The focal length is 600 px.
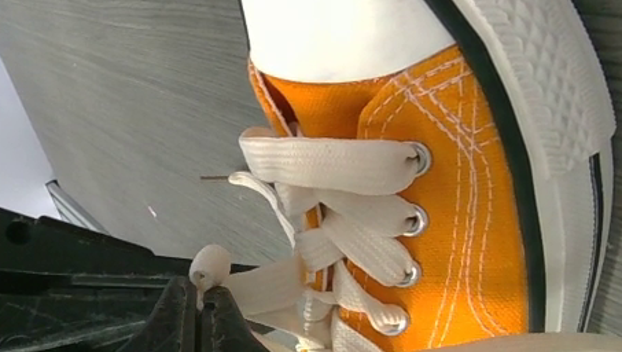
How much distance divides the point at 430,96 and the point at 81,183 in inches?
21.68

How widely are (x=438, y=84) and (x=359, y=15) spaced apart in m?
0.022

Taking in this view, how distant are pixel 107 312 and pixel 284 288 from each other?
0.165 feet

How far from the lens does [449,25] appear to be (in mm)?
124

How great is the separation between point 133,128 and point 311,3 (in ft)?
0.944

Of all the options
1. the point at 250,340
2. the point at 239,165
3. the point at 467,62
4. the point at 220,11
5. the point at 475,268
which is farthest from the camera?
the point at 239,165

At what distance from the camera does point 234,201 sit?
0.328m

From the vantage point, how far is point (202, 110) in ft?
0.998

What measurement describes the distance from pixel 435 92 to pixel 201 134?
8.07 inches

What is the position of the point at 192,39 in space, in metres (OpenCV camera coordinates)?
(-0.055, -0.063, 0.276)

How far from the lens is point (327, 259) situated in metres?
0.163

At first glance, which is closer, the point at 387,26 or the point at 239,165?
the point at 387,26

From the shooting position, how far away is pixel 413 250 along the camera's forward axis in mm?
156

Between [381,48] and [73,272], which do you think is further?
[73,272]

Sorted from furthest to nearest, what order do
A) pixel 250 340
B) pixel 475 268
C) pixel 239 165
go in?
1. pixel 239 165
2. pixel 475 268
3. pixel 250 340

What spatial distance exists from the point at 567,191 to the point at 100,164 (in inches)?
17.52

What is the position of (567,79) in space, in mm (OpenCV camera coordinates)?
(51, -19, 131)

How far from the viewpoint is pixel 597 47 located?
142 mm

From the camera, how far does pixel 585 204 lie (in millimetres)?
144

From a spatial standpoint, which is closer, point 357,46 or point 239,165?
point 357,46

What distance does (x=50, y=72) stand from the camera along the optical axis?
494 mm

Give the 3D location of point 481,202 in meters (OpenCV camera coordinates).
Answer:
(0.038, 0.006, 0.141)

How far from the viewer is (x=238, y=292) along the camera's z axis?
0.506 ft
